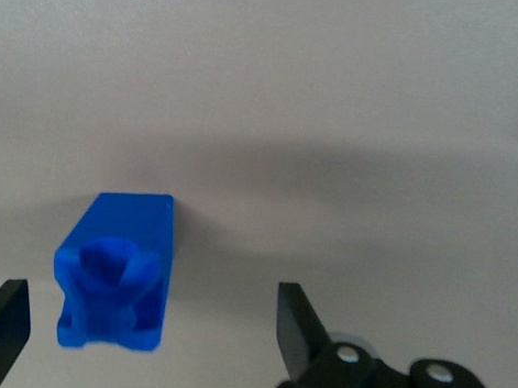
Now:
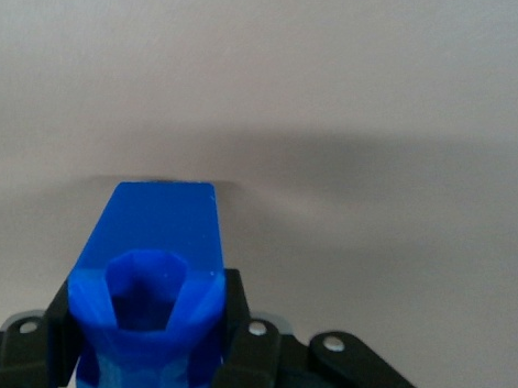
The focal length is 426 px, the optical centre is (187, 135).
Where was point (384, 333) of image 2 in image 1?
[330, 314]
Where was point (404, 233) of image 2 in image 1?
[349, 223]
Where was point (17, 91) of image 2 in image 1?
[2, 81]
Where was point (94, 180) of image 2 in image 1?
[69, 165]
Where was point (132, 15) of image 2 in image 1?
[109, 17]
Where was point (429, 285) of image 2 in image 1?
[371, 271]
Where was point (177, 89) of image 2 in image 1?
[147, 85]
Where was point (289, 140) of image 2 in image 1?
[247, 134]
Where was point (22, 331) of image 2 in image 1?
on the gripper
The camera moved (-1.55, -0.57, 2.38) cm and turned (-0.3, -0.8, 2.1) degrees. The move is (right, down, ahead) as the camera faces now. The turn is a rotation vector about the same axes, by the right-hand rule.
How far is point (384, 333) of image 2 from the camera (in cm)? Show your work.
In image 1: (330, 314)
Lens distortion: small
Without the rotation = (330, 314) rotated by (0.3, 0.8, -2.1) degrees = (343, 307)
Disparity in x = 343 − 384 = -41 px
Pixels from centre = 343 − 187 = 156 px
Depth = (focal length × move right − pixels from centre × move ahead) / disparity = (426 × (-1.55) − 156 × 2.38) / (-41) = (-660.3 − 371.28) / (-41) = -1031.58 / (-41) = 25.2 cm
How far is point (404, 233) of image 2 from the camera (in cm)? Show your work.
In image 1: (349, 223)
Lens distortion: small
Without the rotation = (349, 223) rotated by (0.3, 0.8, -2.1) degrees = (359, 215)
Disparity in x = 359 − 404 = -45 px
Pixels from centre = 359 − 187 = 172 px
Depth = (focal length × move right − pixels from centre × move ahead) / disparity = (426 × (-1.55) − 172 × 2.38) / (-45) = (-660.3 − 409.36) / (-45) = -1069.66 / (-45) = 23.8 cm
